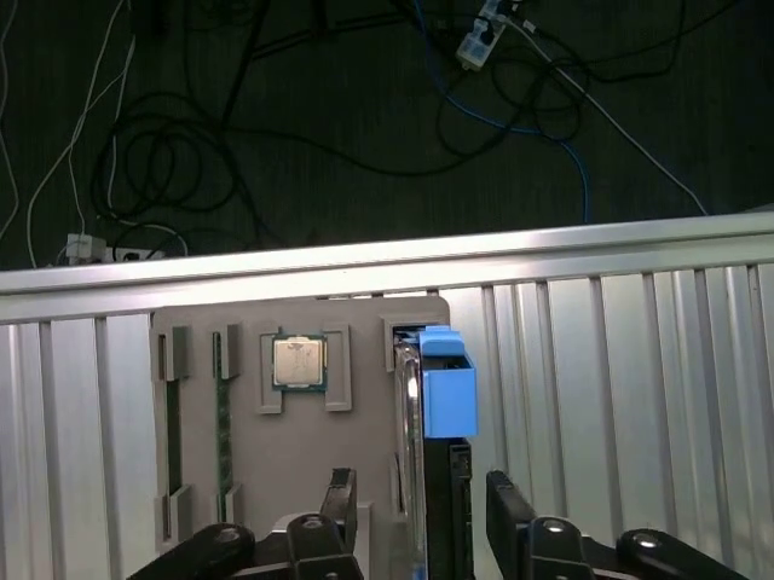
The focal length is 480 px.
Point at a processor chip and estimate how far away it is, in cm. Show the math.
Location: (299, 355)
Edges: (273, 363), (325, 363)
Size in pixels = 325 − 273 = 52 px
Real size ≈ 3.5 cm
Distance = focal length × real size / size in pixels = 480 × 3.5 / 52 = 32.3 cm
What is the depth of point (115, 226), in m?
1.19
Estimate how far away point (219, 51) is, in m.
1.20
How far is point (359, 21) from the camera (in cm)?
121.0
